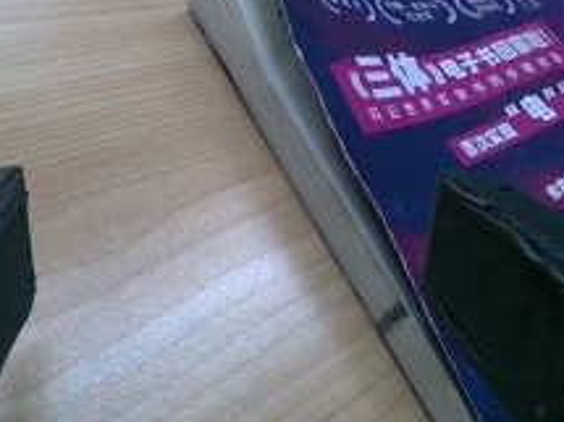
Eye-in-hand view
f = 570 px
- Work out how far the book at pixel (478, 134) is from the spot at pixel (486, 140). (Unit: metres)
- 0.003 m
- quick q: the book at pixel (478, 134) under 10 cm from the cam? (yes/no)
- no
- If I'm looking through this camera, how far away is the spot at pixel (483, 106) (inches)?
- 8.0 in
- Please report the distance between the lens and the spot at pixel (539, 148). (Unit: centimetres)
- 19.9 cm
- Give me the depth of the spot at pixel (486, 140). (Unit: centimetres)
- 19.3 cm
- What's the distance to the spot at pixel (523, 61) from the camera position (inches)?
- 8.9 in
